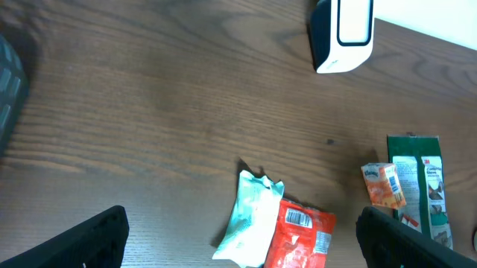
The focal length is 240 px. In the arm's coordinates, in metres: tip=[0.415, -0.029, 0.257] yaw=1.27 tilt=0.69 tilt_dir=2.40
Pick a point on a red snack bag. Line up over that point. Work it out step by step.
Red snack bag: at (305, 224)
Going straight down, the gripper lands at: (177, 185)
Offset right in the picture ≈ 0.189 m
Offset up in the picture ≈ -0.058 m
Picture right, in the arm's axes = (cos(yaw), sin(yaw)) = (cos(1.27), sin(1.27)) = (0.296, 0.955)
Picture up, in the arm's axes = (-sin(yaw), cos(yaw)) = (-0.955, 0.296)
Move = offset right * picture right + offset up * picture up = 0.189 * (0.296, 0.955) + (-0.058) * (-0.955, 0.296) = (0.111, 0.163) m
Target = tip + move = (0.415, -0.029) + (0.111, 0.163) = (0.526, 0.134) m
Distance to move = sqrt(0.111^2 + 0.163^2) = 0.197 m
Lined up before the move (within 0.02 m)? 0.197 >= 0.02, so no
